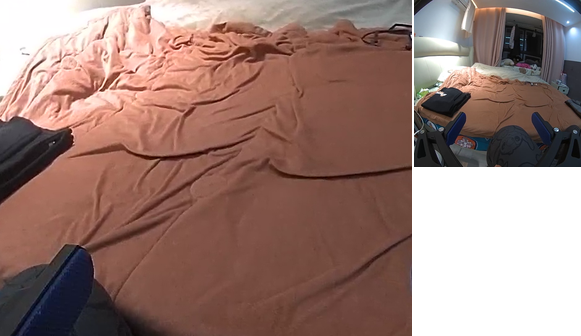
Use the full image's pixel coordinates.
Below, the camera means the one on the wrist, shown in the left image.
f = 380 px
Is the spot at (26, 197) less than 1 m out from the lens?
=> Yes
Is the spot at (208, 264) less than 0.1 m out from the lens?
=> No
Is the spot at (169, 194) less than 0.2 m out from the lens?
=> No
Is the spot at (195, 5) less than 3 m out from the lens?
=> Yes
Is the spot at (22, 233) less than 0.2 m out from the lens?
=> No
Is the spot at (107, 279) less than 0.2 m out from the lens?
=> No
